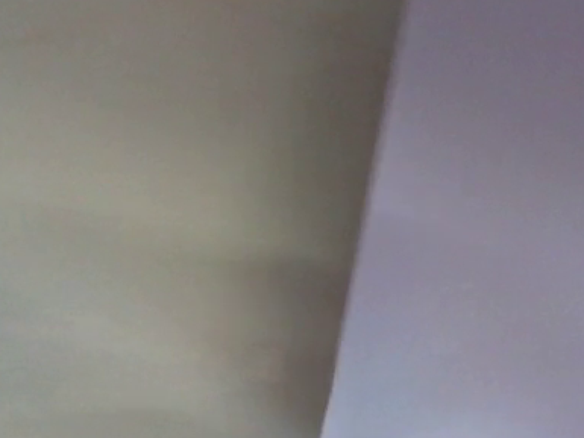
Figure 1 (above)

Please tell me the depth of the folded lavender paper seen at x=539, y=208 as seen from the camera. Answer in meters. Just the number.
0.125
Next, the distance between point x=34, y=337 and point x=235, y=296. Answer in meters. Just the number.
0.044
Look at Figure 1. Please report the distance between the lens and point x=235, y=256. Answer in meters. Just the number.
0.126
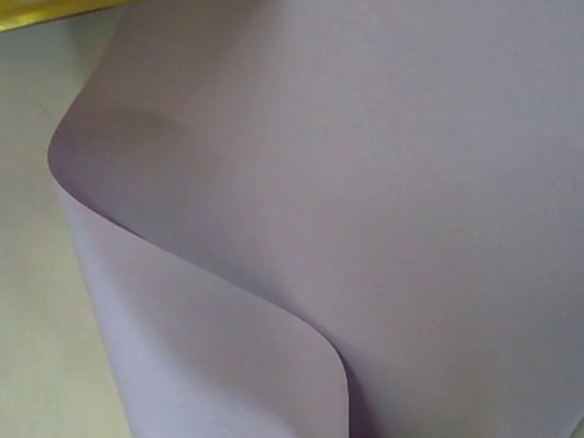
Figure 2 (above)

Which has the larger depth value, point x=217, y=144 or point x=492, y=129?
point x=217, y=144
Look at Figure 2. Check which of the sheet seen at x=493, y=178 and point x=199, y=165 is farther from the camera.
point x=199, y=165
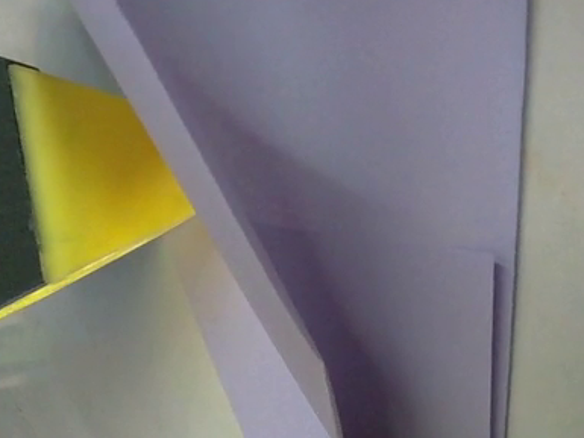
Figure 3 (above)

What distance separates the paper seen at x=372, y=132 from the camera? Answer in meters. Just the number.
0.087
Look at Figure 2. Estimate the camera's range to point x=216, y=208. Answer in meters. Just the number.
0.105
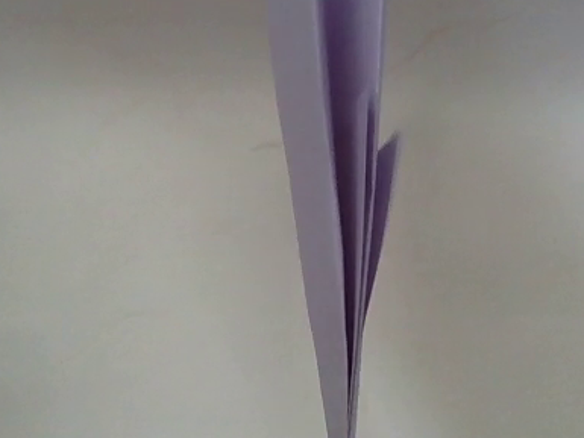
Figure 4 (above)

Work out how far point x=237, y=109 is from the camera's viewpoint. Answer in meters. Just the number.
0.252
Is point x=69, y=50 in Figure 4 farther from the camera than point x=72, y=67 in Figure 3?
Yes.
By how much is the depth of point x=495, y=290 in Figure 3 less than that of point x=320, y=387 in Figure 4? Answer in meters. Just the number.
0.154
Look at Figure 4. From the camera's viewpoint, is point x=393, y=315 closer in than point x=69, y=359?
Yes.
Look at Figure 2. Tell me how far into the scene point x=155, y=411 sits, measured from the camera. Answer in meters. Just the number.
0.118
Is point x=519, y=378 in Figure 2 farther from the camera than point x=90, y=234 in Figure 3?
No.
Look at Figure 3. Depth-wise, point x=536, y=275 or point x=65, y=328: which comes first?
point x=536, y=275
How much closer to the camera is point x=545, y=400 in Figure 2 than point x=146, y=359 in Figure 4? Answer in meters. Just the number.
0.176
